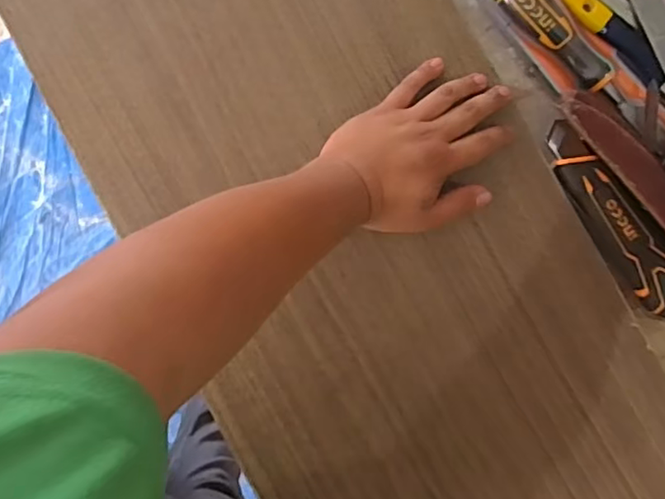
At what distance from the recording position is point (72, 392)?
0.198 meters

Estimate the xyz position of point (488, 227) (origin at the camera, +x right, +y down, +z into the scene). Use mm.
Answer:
(134, -21, 493)

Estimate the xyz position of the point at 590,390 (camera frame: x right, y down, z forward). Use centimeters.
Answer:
(21.8, 11.6, 50.2)

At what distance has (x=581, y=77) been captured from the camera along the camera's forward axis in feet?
1.569

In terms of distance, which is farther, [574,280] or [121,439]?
[574,280]

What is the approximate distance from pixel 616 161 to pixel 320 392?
0.305 m

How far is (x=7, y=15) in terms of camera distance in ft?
1.562

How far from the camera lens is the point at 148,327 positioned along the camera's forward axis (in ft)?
0.769

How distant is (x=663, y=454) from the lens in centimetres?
50.1

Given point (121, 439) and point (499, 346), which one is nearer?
point (121, 439)

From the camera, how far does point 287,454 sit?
1.644ft

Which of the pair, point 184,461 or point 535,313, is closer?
point 535,313

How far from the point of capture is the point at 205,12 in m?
0.479

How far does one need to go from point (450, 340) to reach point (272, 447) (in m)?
0.167

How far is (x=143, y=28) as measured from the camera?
0.479 meters

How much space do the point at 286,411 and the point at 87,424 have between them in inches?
12.50

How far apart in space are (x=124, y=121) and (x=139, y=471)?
356 millimetres

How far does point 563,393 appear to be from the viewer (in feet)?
1.643

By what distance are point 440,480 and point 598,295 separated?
0.201 meters

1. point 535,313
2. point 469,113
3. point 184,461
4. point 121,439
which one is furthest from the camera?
point 184,461

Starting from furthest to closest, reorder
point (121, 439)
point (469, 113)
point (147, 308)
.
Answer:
1. point (469, 113)
2. point (147, 308)
3. point (121, 439)

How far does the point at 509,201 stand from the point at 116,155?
0.331 metres

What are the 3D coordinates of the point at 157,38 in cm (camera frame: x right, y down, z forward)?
(-14.7, -17.9, 48.0)
